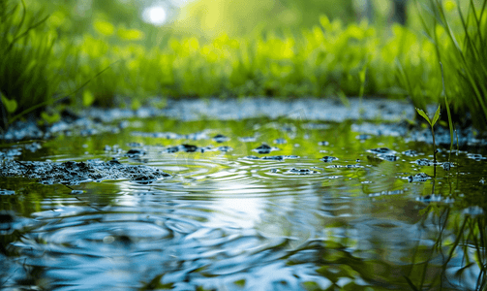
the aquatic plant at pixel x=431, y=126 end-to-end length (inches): 2.2
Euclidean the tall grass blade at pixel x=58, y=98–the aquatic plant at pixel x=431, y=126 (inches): 16.6
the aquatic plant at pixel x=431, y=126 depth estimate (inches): 26.9
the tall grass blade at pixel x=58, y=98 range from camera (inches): 29.5
